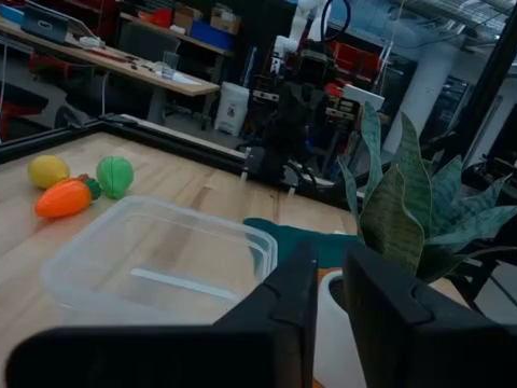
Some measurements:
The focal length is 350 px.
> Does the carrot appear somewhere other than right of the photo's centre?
Yes.
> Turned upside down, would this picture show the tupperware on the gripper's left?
No.
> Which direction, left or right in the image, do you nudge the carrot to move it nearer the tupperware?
Right.
